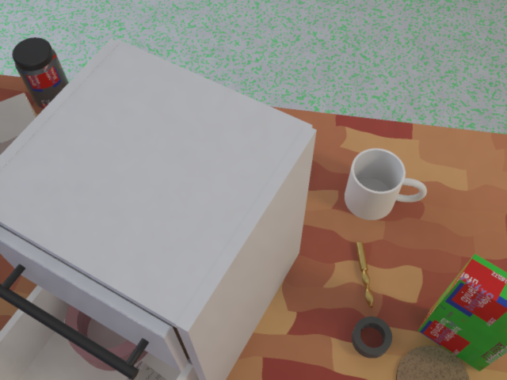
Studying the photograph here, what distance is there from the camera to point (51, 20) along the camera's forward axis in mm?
2290

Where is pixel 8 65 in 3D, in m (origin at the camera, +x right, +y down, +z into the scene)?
(-0.928, -0.472, 2.172)

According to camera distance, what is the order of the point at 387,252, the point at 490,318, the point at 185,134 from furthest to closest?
the point at 387,252 → the point at 490,318 → the point at 185,134

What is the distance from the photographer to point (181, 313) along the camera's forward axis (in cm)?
46.6

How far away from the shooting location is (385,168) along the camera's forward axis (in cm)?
83.1

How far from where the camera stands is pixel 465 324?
65.6cm

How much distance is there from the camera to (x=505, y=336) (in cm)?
61.9

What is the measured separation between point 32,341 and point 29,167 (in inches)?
10.58

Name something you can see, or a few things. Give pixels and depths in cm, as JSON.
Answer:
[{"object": "jar", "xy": [40, 70], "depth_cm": 86.7}]

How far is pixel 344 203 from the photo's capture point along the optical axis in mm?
848

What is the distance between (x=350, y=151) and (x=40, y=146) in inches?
19.52

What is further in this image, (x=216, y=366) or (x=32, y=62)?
(x=32, y=62)

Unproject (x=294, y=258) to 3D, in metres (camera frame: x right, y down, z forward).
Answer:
(0.056, 0.094, 0.791)

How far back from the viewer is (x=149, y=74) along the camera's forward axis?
0.59m

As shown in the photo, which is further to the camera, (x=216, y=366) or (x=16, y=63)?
(x=16, y=63)

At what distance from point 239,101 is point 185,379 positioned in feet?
0.99

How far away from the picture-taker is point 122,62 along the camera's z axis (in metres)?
0.60

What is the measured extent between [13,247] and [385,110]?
5.609 feet
